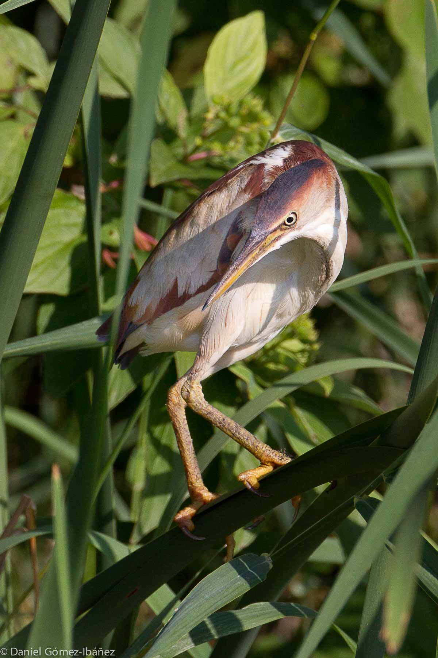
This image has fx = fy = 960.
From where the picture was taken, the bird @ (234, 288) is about 362 mm away.
